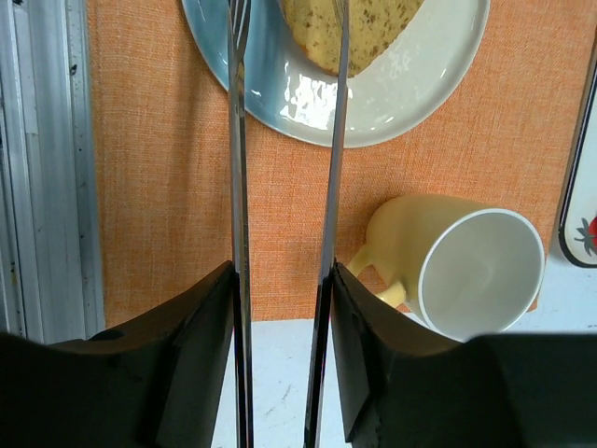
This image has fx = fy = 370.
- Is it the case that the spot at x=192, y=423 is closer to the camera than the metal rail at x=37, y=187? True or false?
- True.
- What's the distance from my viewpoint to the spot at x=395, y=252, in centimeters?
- About 22.2 centimeters.
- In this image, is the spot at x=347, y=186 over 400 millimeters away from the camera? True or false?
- False.
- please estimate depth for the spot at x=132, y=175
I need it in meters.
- About 0.240 meters.
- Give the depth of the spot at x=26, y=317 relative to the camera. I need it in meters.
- About 0.257 meters.
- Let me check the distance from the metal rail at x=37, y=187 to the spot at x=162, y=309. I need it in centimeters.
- About 20.6 centimeters.
